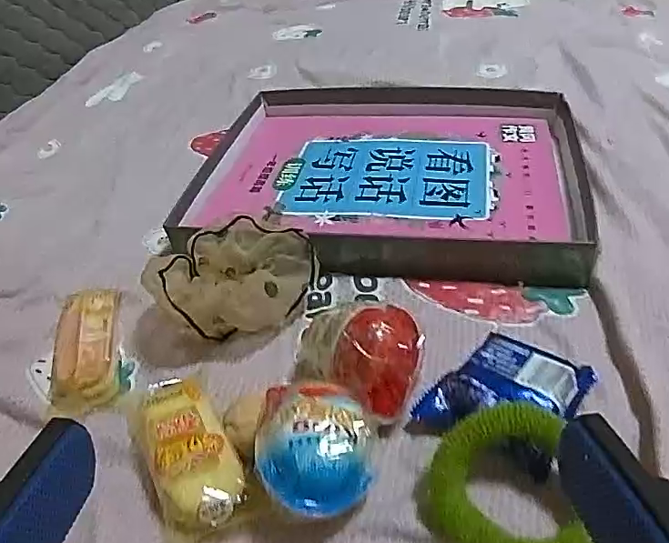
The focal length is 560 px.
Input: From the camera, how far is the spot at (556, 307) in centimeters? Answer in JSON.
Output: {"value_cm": 32.8}
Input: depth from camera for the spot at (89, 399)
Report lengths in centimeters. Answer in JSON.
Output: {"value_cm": 30.1}
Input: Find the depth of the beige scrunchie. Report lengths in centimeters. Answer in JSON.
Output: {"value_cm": 32.3}
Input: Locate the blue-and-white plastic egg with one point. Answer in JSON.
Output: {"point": [315, 449]}
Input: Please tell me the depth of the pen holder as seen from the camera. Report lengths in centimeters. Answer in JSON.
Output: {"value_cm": null}
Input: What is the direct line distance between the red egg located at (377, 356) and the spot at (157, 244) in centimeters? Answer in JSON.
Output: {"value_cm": 24.2}
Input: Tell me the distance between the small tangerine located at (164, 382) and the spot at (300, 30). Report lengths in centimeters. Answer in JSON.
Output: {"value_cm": null}
